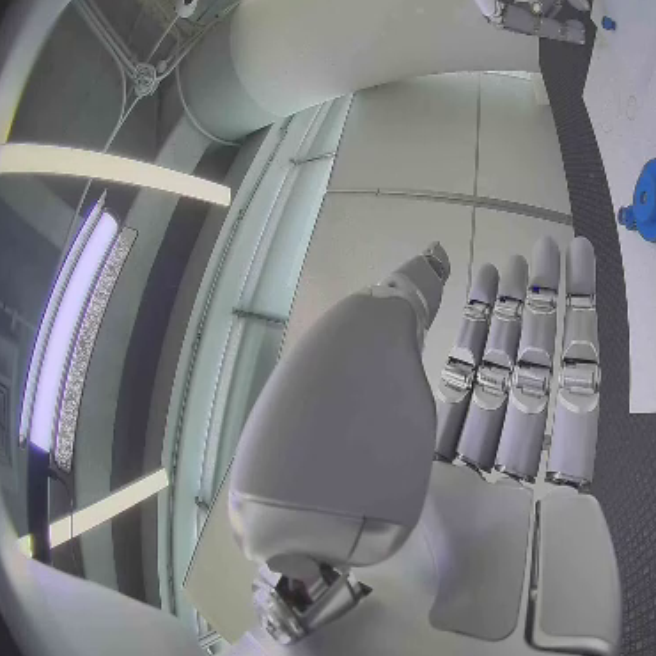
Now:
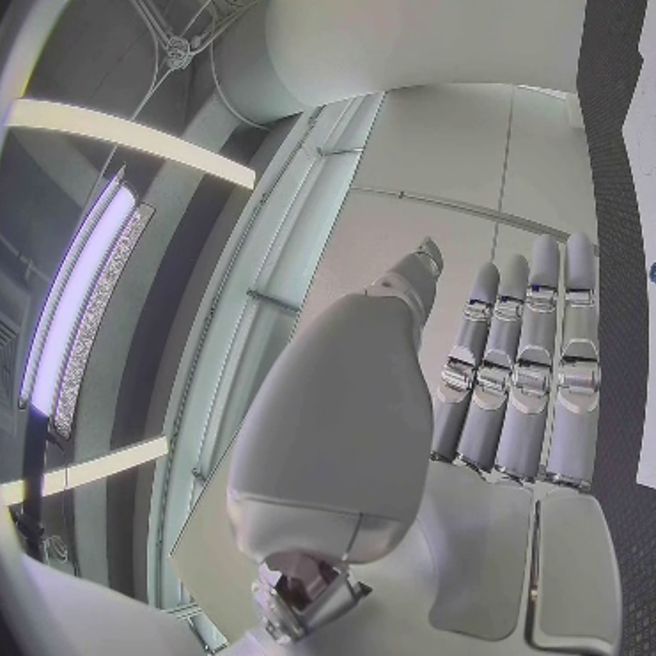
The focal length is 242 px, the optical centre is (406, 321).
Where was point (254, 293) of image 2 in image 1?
[239, 311]
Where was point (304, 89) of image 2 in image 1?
[273, 100]
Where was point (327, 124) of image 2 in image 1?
[298, 133]
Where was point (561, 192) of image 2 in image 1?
[533, 169]
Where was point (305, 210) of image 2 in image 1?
[283, 221]
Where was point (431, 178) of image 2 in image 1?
[406, 172]
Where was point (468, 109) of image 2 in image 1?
[437, 100]
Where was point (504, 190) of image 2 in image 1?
[478, 175]
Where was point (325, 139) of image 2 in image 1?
[297, 147]
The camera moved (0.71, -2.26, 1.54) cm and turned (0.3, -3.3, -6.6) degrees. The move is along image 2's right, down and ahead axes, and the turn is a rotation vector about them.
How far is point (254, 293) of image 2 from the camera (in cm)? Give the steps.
Same point in image 1: (239, 311)
Lens distortion: too large to triangulate
Depth by eye ≈ 182.6 cm
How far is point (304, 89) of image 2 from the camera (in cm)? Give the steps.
Same point in image 1: (273, 100)
Lens distortion: too large to triangulate
Depth by eye ≈ 132.4 cm
